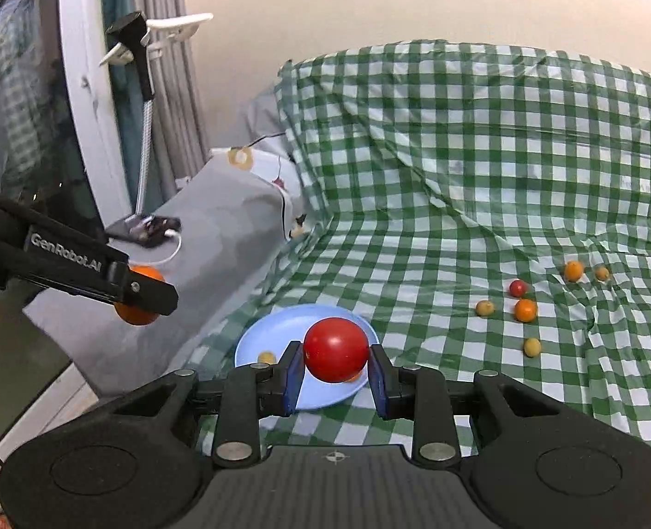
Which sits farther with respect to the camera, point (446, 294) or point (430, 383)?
point (446, 294)

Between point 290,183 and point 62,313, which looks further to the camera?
point 290,183

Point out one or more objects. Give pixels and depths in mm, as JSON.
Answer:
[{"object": "plate", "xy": [275, 330], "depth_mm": 512}, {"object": "red tomato", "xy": [336, 349], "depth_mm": 125}]

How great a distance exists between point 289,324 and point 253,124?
0.542 metres

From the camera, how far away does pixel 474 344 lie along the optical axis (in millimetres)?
456

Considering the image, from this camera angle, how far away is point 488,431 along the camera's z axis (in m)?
0.068

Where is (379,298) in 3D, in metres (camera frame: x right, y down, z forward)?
(0.088, 0.056, 0.565)

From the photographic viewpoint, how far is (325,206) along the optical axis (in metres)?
0.753

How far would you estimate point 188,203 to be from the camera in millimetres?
601

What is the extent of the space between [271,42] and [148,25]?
39.2cm

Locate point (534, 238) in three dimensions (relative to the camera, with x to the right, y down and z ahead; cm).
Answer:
(43.8, -5.7, 63.2)

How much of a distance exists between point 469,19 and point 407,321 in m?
0.756

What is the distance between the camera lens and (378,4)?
72.6cm

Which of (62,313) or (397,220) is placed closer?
(62,313)

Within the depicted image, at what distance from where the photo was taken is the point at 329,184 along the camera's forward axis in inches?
31.48

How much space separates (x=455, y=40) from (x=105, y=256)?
35.84 inches

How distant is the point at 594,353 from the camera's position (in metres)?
0.381

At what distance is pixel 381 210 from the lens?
776 millimetres
